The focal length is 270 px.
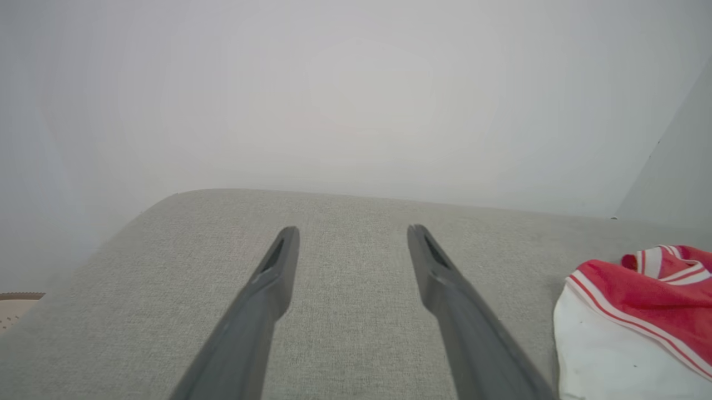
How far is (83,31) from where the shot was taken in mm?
471

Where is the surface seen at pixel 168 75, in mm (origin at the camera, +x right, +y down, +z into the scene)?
(-354, -224, 513)

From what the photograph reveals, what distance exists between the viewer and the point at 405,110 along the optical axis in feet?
1.79

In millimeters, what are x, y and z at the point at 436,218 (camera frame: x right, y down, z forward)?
(117, 36, 390)

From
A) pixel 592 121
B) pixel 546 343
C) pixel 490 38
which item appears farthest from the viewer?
pixel 592 121

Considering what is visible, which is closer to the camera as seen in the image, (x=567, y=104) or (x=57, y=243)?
(x=567, y=104)

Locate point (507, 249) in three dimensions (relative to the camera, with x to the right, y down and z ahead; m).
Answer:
(0.187, 0.069, 0.332)

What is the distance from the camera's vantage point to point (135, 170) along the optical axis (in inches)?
24.24

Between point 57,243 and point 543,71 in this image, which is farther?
point 57,243

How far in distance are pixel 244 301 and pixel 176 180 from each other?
0.68 metres

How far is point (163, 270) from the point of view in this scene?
279mm

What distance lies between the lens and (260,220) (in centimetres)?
36.7

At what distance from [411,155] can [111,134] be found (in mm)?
646

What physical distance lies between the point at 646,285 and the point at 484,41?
0.44 m

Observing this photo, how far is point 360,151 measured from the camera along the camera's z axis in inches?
23.16

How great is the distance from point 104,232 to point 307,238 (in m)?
0.70

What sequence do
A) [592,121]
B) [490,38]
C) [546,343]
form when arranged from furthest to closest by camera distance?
1. [592,121]
2. [490,38]
3. [546,343]

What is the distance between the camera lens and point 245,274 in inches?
10.88

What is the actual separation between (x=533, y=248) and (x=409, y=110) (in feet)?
1.09

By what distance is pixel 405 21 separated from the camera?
1.540 ft

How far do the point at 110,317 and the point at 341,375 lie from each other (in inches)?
8.11

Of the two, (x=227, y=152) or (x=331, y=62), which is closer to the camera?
(x=331, y=62)

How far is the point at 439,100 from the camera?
1.762 ft
